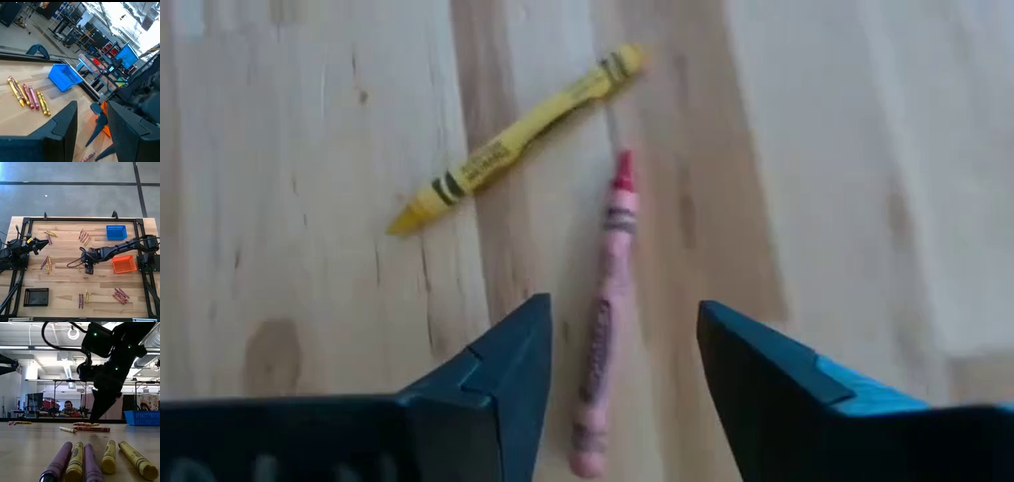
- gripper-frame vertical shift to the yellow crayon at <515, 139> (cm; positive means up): +3.9
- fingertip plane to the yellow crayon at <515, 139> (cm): 3.5
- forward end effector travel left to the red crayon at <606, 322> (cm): 1.4
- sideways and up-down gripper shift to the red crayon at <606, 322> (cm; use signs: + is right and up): (-0.7, -1.0)
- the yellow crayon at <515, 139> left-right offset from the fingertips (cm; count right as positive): -3.4
